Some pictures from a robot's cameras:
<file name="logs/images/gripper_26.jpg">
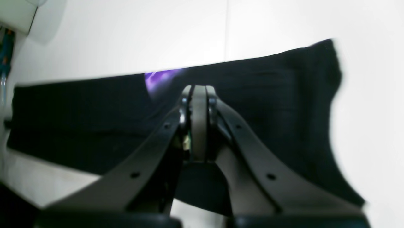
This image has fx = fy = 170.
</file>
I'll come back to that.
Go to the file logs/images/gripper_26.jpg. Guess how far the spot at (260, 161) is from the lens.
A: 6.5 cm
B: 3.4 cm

A

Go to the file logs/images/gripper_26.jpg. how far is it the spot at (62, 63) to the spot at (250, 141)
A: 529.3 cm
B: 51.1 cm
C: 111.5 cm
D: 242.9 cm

B

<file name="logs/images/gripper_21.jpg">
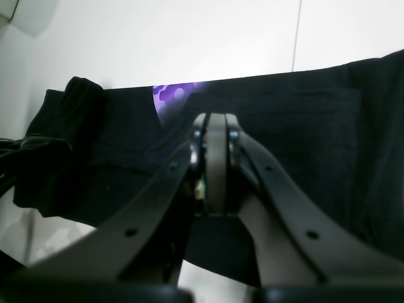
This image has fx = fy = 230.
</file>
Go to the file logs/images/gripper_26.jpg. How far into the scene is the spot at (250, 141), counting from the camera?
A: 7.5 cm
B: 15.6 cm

A

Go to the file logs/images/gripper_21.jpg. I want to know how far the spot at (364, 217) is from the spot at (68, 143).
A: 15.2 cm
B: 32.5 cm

B

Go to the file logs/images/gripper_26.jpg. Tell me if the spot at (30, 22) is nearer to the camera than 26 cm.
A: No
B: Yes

A

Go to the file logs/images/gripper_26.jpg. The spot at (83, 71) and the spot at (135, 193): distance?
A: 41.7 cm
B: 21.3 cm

A

